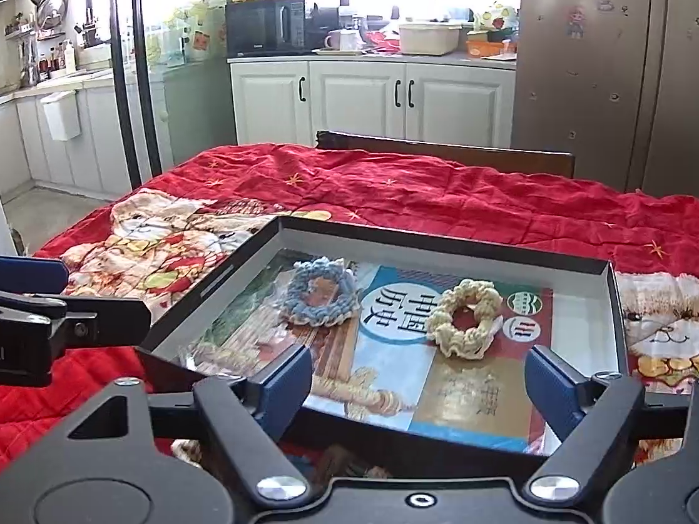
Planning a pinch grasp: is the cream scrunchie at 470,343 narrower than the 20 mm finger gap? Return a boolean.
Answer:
False
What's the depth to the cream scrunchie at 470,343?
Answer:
322 mm.
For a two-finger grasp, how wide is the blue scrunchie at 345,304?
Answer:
60 mm, roughly.
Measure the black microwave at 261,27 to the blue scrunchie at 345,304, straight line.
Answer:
Around 1985 mm.
